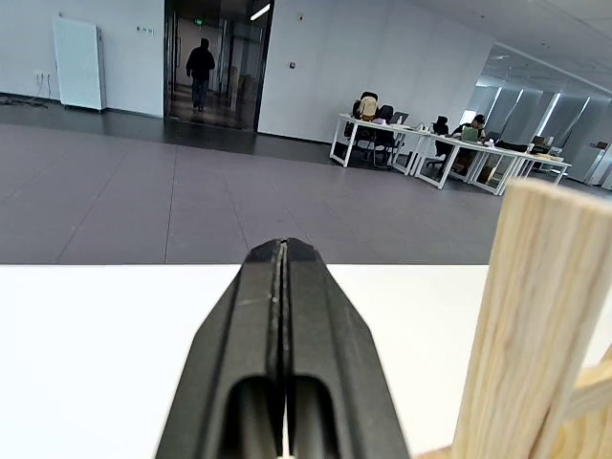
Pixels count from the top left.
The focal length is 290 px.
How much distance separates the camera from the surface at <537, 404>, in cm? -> About 11.2 cm from the camera.
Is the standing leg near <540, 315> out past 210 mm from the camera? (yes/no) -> No.
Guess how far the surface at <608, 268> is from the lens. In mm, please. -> The surface at <608, 268> sits about 93 mm away.
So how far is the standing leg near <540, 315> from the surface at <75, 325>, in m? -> Best guess: 0.365 m.
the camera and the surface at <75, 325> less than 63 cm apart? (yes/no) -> Yes.
